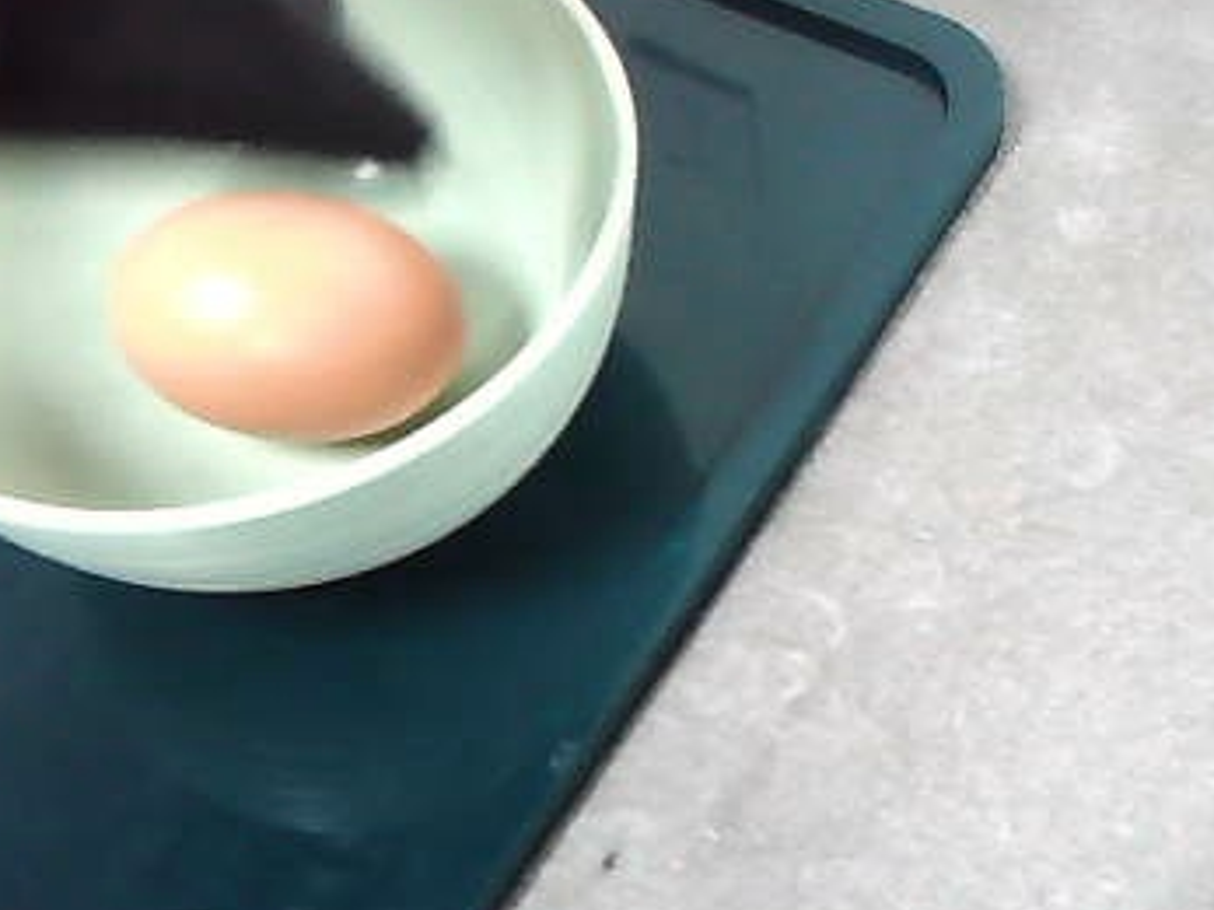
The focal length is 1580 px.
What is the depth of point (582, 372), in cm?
25.6
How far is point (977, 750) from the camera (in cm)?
27.2
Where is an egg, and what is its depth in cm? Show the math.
Location: (274, 313)
Opposite edges: (286, 194), (286, 435)
Apparent span = 435 - 194 = 241 px
Actual span ≈ 4.3 cm
Distance from the camera = focal length × actual span / apparent span = 1580 × 4.3 / 241 = 28.2 cm
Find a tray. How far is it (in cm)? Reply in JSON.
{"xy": [173, 848], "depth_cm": 26.4}
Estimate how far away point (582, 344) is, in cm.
25.0
